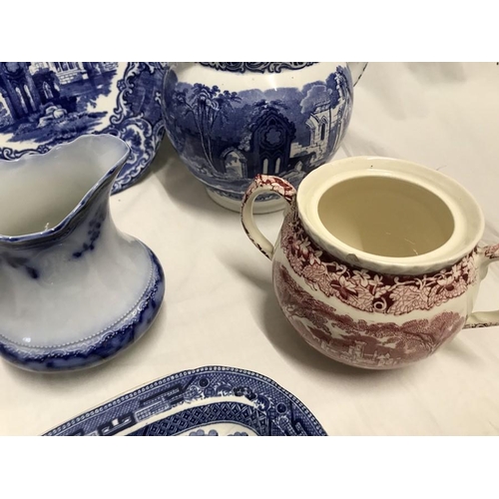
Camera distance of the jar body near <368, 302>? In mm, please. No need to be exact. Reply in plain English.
Its depth is about 451 mm.

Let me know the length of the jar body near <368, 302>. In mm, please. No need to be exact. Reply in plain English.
About 115 mm, I think.

